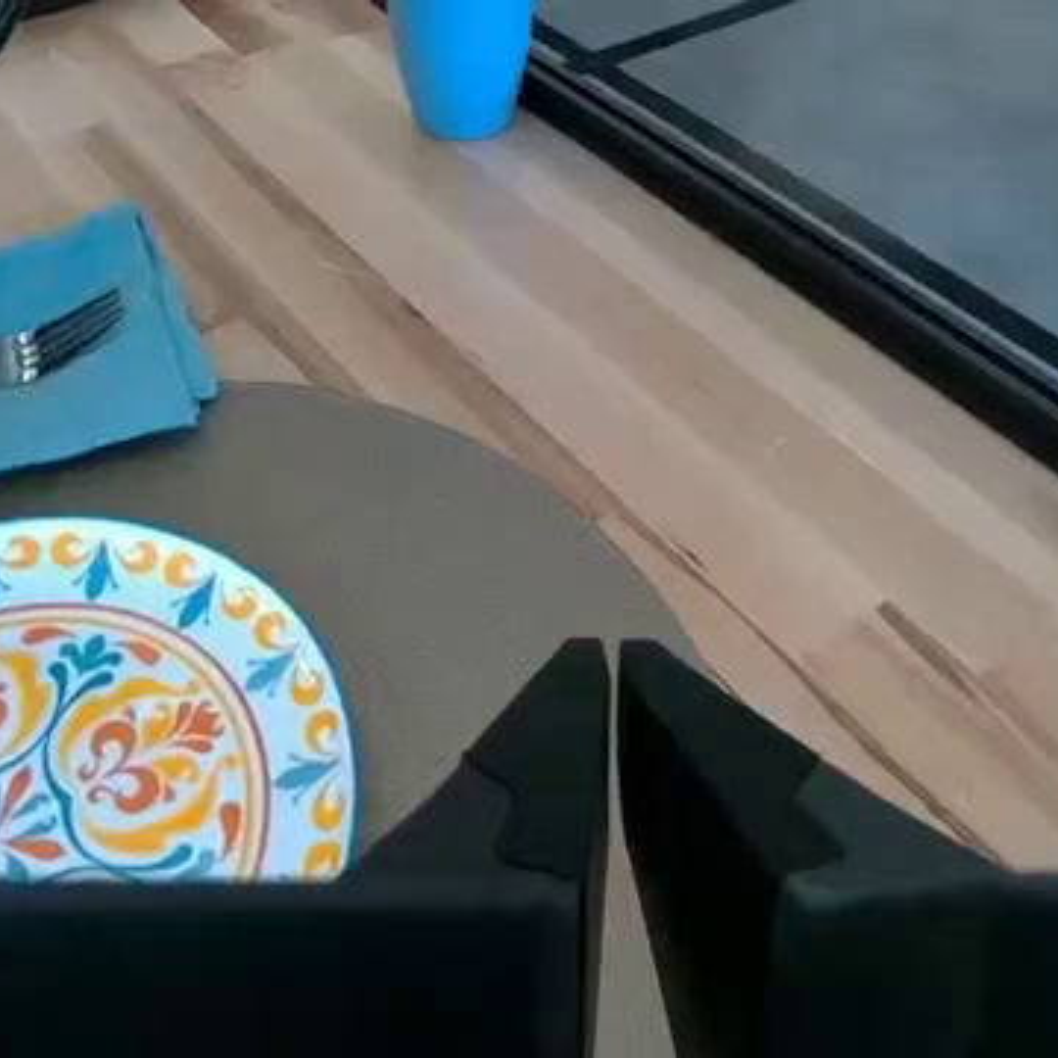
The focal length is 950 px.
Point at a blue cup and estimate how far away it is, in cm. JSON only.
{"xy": [459, 116], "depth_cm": 48.2}
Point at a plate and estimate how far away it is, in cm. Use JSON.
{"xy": [36, 706], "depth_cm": 28.1}
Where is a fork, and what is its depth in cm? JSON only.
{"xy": [10, 362], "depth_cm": 36.9}
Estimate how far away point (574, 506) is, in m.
0.345
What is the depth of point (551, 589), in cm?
32.3
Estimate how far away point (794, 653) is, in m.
0.312
